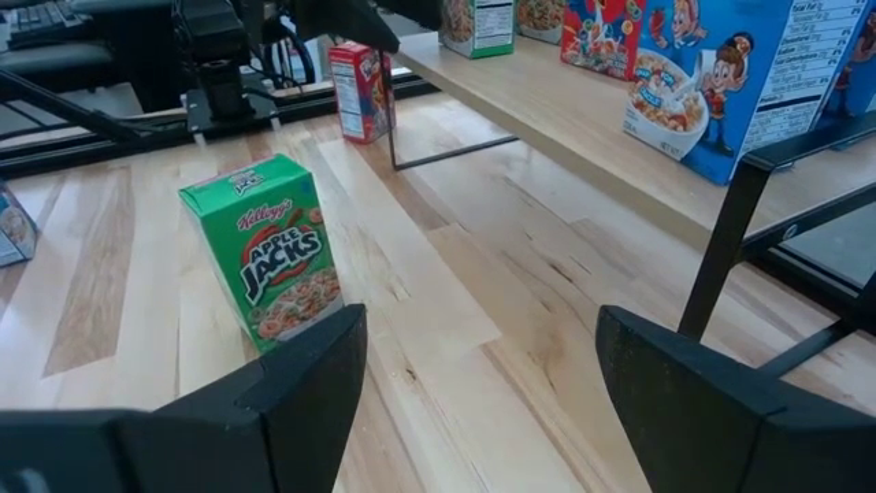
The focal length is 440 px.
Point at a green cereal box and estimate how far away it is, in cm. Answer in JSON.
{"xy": [253, 206], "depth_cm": 26.5}
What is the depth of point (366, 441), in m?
0.26
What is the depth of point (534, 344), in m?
0.32
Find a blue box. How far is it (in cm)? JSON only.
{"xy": [741, 56], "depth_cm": 17.1}
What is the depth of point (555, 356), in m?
0.31
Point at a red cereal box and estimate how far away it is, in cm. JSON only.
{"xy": [600, 21], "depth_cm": 31.5}
